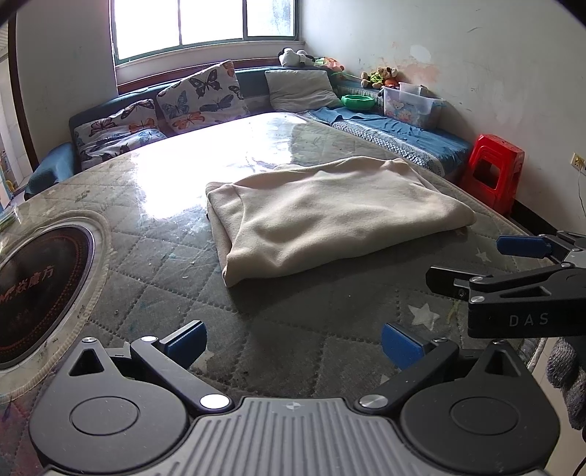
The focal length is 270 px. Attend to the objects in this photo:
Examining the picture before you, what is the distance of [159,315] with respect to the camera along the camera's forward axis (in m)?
0.198

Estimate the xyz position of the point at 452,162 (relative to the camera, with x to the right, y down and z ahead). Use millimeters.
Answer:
(901, -557, 1306)

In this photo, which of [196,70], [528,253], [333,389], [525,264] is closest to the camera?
[333,389]

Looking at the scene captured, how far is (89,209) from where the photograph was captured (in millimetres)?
302

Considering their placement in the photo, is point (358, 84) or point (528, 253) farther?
point (358, 84)

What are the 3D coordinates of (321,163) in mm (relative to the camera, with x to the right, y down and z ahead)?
(37, -138, 374)

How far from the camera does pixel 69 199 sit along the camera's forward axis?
1.086 ft

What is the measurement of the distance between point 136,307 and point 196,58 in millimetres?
2784

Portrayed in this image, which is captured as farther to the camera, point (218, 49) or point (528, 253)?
point (218, 49)

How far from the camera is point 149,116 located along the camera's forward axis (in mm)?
1462

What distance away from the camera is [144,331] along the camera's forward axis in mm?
184

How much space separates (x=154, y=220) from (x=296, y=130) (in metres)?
0.346

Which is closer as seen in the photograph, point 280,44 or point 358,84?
point 358,84

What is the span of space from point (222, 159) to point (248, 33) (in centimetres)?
290.3

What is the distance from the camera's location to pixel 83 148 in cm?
122.2

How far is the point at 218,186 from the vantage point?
0.320 m

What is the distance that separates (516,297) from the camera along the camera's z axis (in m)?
0.104

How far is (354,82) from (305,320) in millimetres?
2505

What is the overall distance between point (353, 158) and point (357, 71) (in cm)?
241.4

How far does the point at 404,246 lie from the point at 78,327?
32.1 centimetres

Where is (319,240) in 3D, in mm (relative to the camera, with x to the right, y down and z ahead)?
(20, -15, 232)

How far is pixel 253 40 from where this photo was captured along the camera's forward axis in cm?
220.3

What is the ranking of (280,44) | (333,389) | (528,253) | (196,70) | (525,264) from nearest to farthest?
(333,389)
(528,253)
(525,264)
(196,70)
(280,44)
